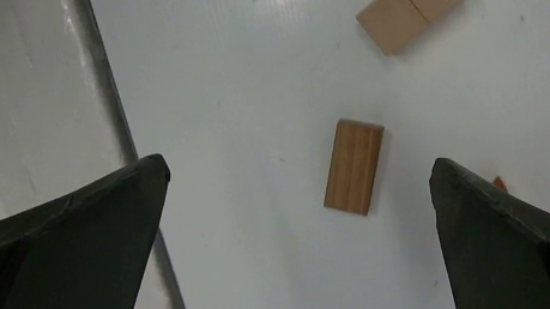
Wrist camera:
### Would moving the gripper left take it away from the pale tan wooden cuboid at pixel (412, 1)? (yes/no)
Yes

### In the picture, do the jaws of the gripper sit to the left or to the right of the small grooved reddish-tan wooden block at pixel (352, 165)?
Left

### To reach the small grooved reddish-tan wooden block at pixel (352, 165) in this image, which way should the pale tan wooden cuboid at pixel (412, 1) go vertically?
Down

